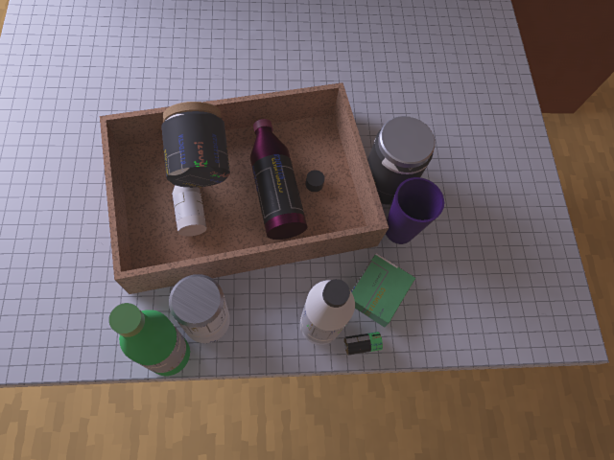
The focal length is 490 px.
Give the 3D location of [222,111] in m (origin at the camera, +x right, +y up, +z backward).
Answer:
(-0.135, 0.188, -0.780)

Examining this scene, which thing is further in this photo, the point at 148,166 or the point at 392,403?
the point at 392,403

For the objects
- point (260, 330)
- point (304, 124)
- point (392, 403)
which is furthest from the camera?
point (392, 403)

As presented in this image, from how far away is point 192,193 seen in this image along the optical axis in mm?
736

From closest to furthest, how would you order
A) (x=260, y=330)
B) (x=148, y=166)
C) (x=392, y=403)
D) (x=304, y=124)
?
1. (x=260, y=330)
2. (x=148, y=166)
3. (x=304, y=124)
4. (x=392, y=403)

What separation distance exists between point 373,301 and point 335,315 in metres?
0.145

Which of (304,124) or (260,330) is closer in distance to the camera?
(260,330)

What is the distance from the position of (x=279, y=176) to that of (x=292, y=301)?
18.6cm

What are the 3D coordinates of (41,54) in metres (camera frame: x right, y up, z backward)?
(-0.464, 0.308, -0.861)

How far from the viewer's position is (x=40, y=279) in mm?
711

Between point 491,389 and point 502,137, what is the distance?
37.83 inches

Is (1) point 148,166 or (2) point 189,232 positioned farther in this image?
(1) point 148,166

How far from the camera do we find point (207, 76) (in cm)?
87.2

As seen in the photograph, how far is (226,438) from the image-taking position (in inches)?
55.83

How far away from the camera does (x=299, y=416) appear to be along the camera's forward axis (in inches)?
57.33

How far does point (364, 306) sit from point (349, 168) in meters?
0.241

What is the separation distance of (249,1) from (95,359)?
699 mm

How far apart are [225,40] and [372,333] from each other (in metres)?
0.588

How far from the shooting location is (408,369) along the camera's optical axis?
70.5 cm

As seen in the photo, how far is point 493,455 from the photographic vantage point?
145.7 centimetres

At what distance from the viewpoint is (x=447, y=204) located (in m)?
0.811

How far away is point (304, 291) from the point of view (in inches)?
28.95

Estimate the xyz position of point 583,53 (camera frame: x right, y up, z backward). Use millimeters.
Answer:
(924, 591, -1643)
